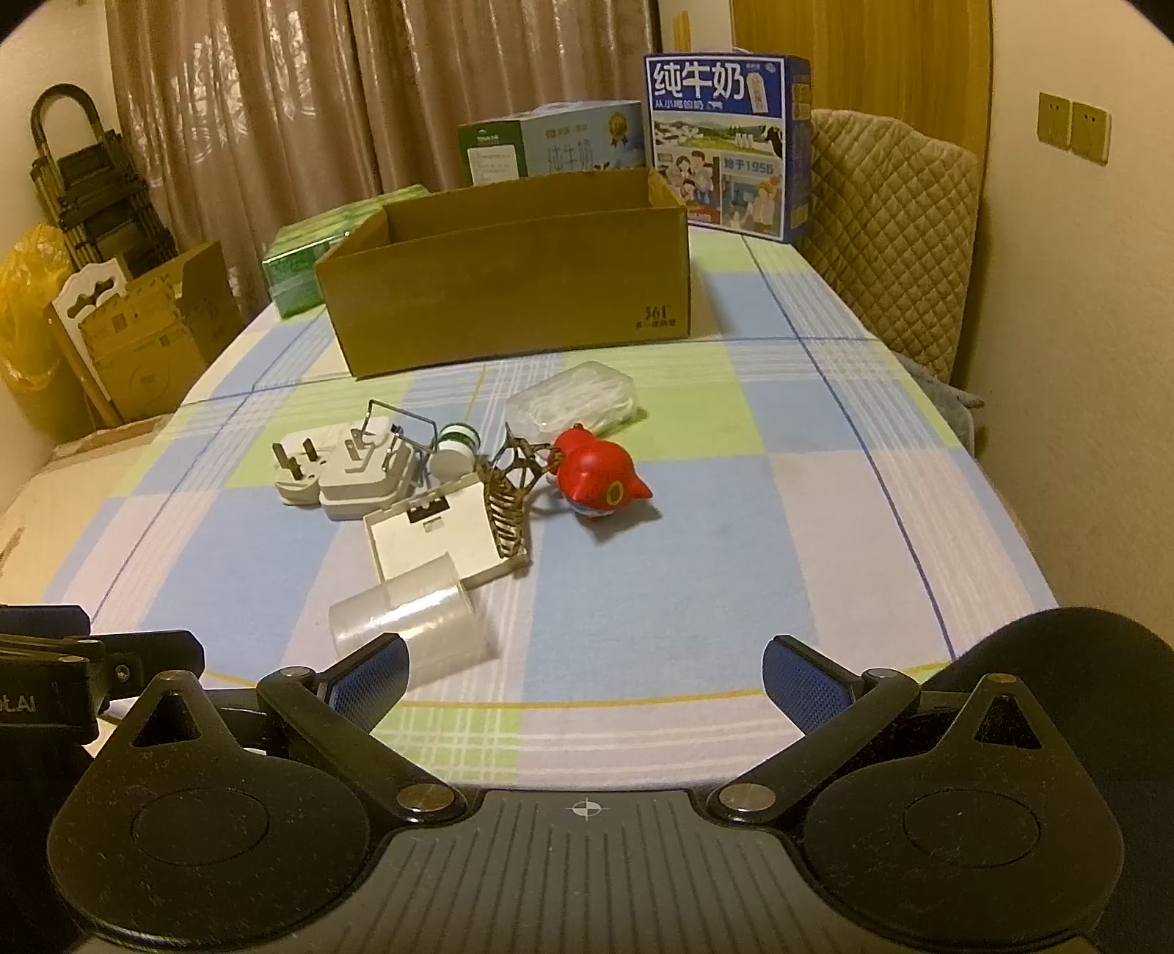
True or false: the red bird toy is not smaller than the brown cardboard box at [577, 260] in real life?
false

Would you advise leaving a smaller empty area for the brown cardboard box at [577, 260] than for the red bird toy on a desk?
no

